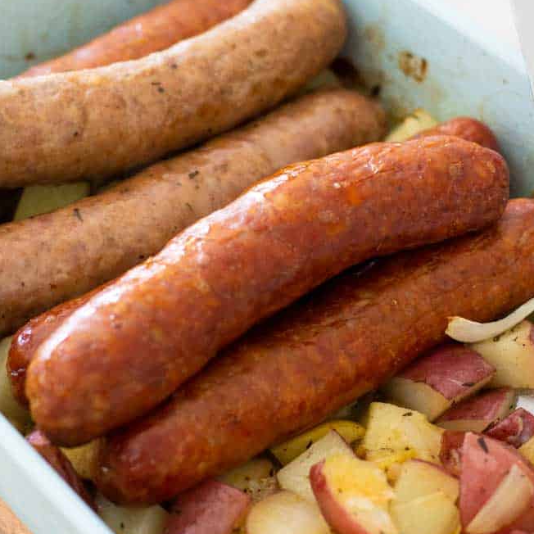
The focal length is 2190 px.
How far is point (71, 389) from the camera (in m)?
0.59
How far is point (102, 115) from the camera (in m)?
0.68
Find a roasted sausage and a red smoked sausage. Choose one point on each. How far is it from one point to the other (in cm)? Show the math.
Roasted sausage: pixel (113, 226), depth ≈ 66.5 cm
Red smoked sausage: pixel (251, 271), depth ≈ 62.0 cm
Gap in the image plane ≈ 4.5 cm
Depth gap = 66.5 − 62.0 = 4.5 cm
Straight-line distance = √(gap in the image plane² + depth gap²) = √(4.5² + 4.5²) = 6.4 cm
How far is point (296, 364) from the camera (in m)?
0.63
